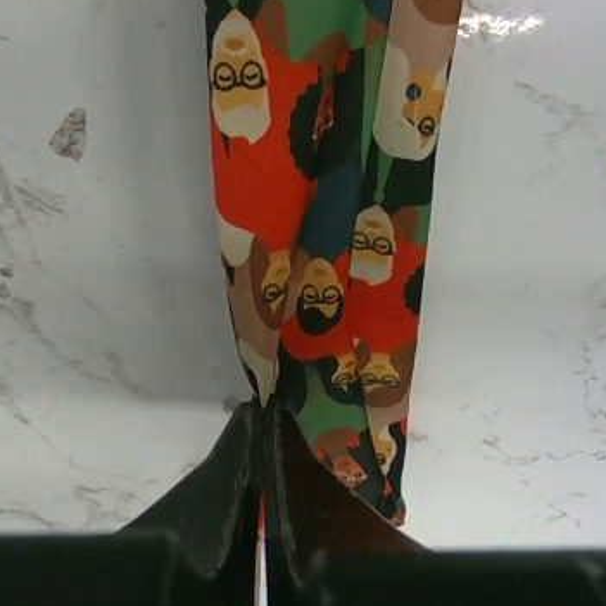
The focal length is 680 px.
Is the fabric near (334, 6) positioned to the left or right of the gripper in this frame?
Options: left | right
right
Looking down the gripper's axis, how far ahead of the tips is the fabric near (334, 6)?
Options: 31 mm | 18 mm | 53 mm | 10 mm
31 mm
